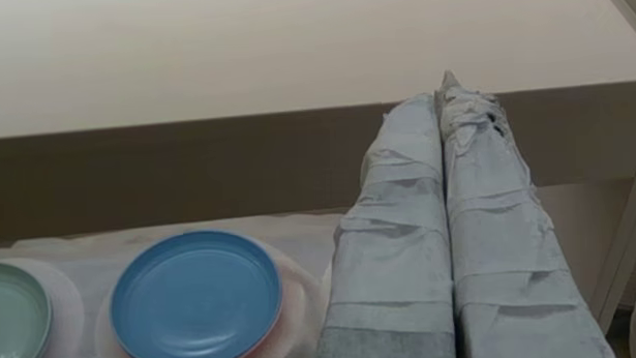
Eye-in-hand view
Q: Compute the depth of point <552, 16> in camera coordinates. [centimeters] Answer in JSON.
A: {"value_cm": 46.2}
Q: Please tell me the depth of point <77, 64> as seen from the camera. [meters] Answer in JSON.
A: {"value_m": 0.452}
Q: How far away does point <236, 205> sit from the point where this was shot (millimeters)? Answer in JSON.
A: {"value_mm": 454}
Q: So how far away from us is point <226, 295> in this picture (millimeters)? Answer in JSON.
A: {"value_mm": 800}
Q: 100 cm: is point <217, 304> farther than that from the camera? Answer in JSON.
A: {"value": false}
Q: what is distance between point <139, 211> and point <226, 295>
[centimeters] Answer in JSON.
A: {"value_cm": 36.6}
